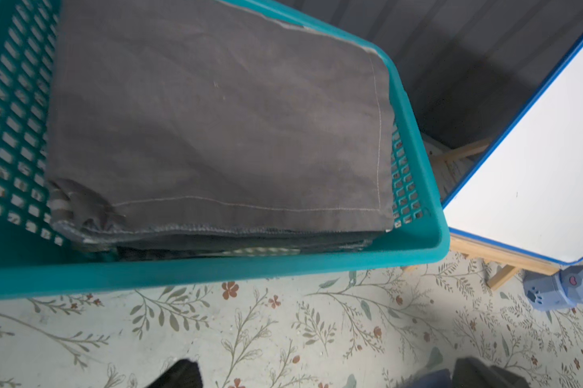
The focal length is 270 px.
[request] need to line the fingers up with the grey cloth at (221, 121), which way, left or right? Answer in JSON.
[reply] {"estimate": "left"}
[request] How far is the teal basket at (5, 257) from the end effector fingertips, in centimeters? Answer in JSON.
[reply] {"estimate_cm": 18.4}
[request] Operator here: in the gripper camera, should I jog up or down to aim at the grey cloth? Answer in JSON.
[reply] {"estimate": "up"}
[request] Approach-axis distance from fingertips to the grey cloth, please. Give it in centimeters. Answer in JSON.
[reply] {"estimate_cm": 15.9}
